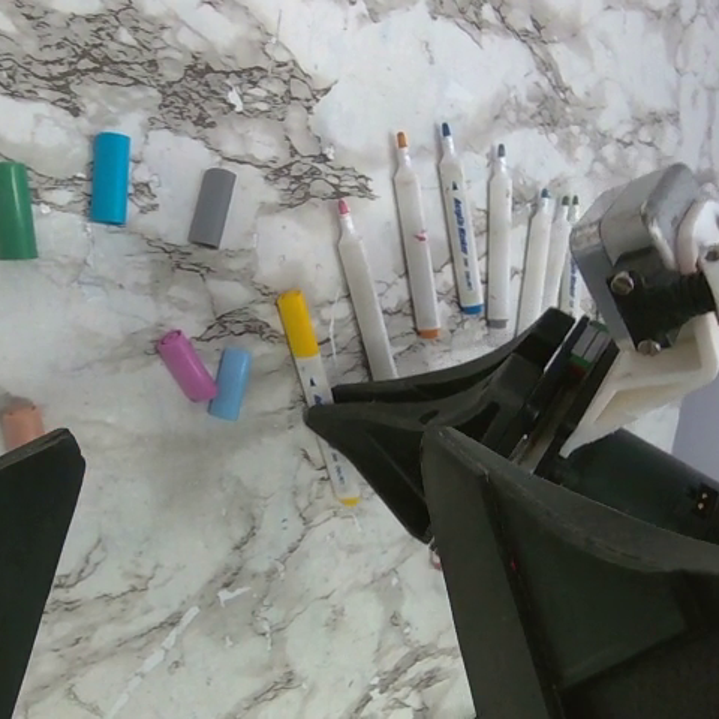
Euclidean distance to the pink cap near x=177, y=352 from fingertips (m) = 0.093
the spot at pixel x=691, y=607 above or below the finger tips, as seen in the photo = below
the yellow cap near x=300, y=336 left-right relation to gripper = right
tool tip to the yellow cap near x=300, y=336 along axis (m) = 0.105
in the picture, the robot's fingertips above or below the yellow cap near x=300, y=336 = below
